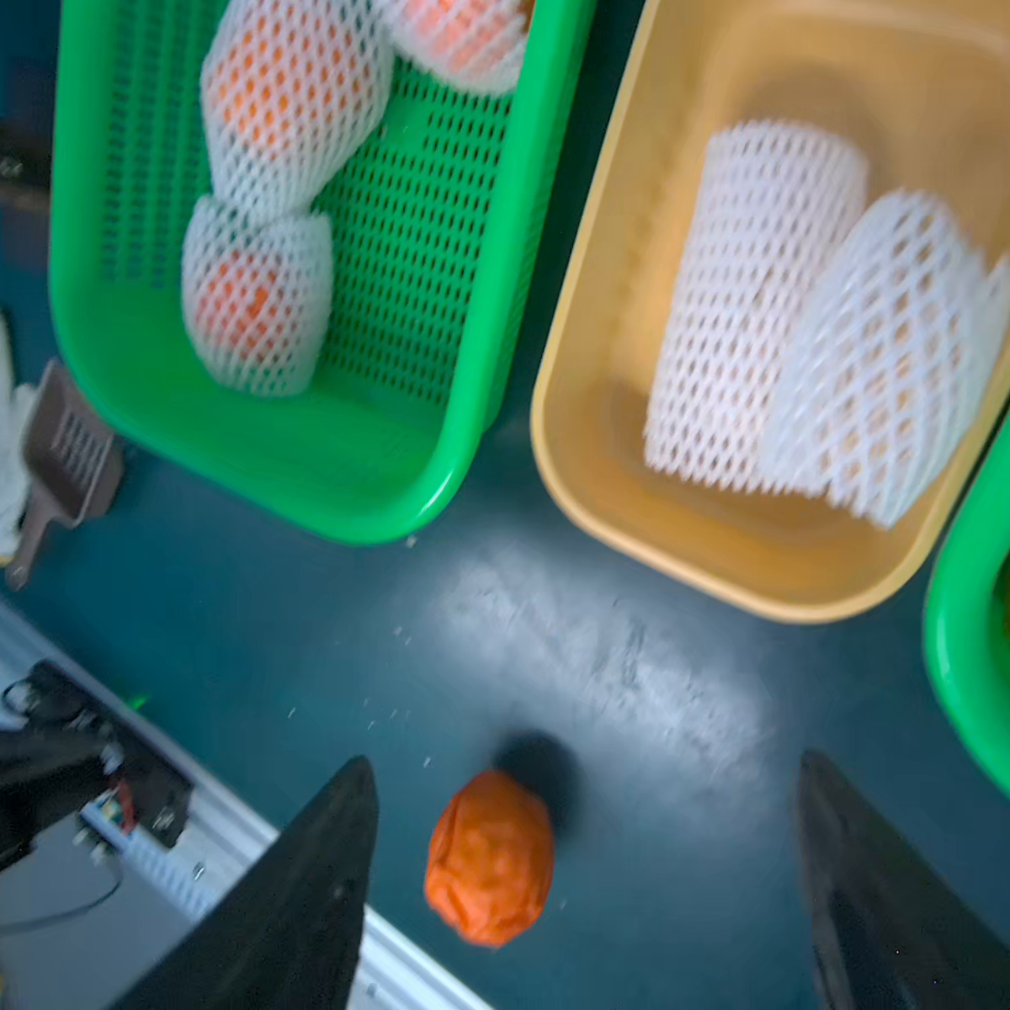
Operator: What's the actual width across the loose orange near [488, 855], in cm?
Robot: 6.6 centimetres wide.
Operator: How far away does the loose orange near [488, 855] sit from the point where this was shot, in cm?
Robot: The loose orange near [488, 855] sits about 29.7 centimetres away.
